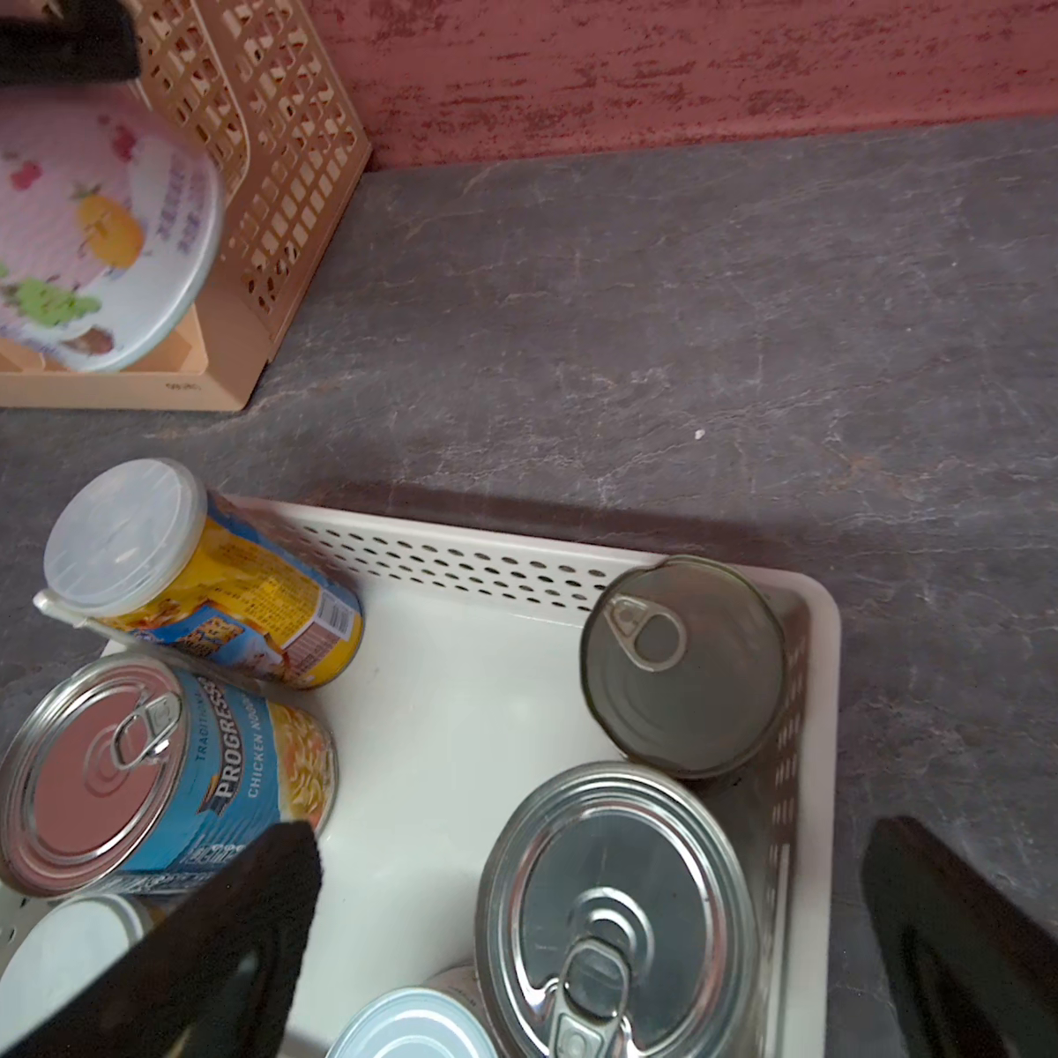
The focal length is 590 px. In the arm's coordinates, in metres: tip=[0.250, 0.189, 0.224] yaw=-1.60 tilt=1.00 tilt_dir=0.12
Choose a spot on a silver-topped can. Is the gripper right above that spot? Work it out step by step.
Silver-topped can: at (619, 942)
Where the gripper would land: (659, 870)
Offset right in the picture ≈ -0.013 m
Offset up in the picture ≈ -0.018 m
Picture right, in the arm's axes = (cos(yaw), sin(yaw)) = (cos(-1.60), sin(-1.60)) = (-0.029, -1.000)
Picture up, in the arm's axes = (-sin(yaw), cos(yaw)) = (1.000, -0.029)
Move = offset right × picture right + offset up × picture up = -0.013 × (-0.029, -1.000) + (-0.018) × (1.000, -0.029) = (-0.018, 0.014) m
Target = tip + move = (0.250, 0.189) + (-0.018, 0.014) = (0.232, 0.203) m
Length of the move = √((-0.018)² + 0.014²) = 0.023 m
Lined up (within 0.02 m)? 0.023 ≥ 0.02, so no
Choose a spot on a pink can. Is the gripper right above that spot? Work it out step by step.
Pink can: at (31, 207)
Where the gripper would land: (659, 870)
Offset right in the picture ≈ -0.124 m
Offset up in the picture ≈ 0.122 m
Picture right, in the arm's axes = (cos(yaw), sin(yaw)) = (cos(-1.60), sin(-1.60)) = (-0.029, -1.000)
Picture up, in the arm's axes = (-sin(yaw), cos(yaw)) = (1.000, -0.029)
Move = offset right × picture right + offset up × picture up = -0.124 × (-0.029, -1.000) + 0.122 × (1.000, -0.029) = (0.126, 0.120) m
Target = tip + move = (0.250, 0.189) + (0.126, 0.120) = (0.376, 0.309) m
Length of the move = √(0.126² + 0.120²) = 0.174 m
Lined up (within 0.02 m)? 0.174 ≥ 0.02, so no
